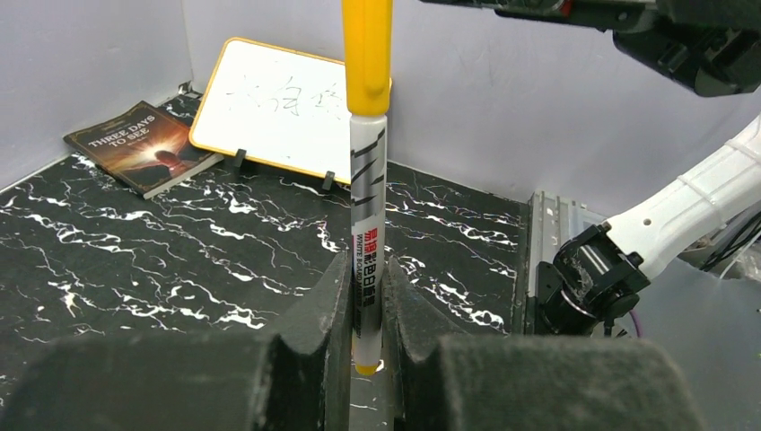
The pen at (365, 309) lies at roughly 12.1 cm from the camera.
